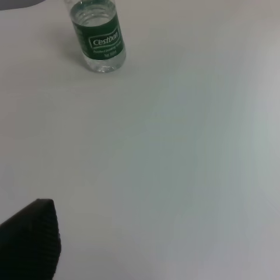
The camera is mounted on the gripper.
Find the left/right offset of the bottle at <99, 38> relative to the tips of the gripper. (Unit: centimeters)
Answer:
left: 10.0 cm
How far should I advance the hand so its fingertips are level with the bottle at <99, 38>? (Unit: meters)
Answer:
~0.360 m
